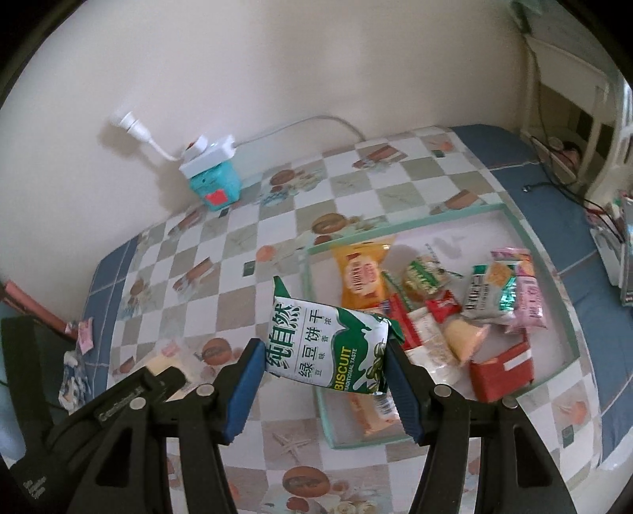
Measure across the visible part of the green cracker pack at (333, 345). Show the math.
Real span ≈ 5.7 cm
Edges: (269, 323), (383, 362)
Apparent span = √((383 - 269)² + (362 - 323)²) = 120 px
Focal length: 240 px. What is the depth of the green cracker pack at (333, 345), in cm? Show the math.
Distance from the camera = focal length · real span / apparent span = 240 · 5.7 / 120 = 11.4 cm
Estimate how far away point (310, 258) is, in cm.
31.0
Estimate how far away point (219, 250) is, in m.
0.39
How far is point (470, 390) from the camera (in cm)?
19.3
